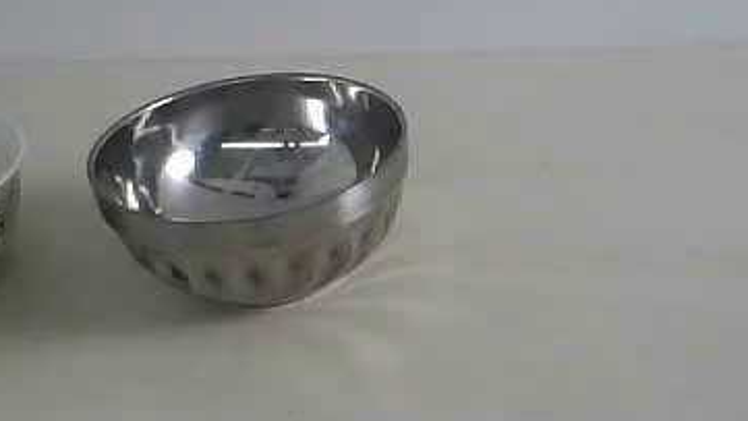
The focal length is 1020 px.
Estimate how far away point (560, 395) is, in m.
0.396
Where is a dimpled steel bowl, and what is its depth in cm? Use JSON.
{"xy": [253, 187], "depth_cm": 47.5}
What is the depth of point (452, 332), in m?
0.432
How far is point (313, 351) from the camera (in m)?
0.429
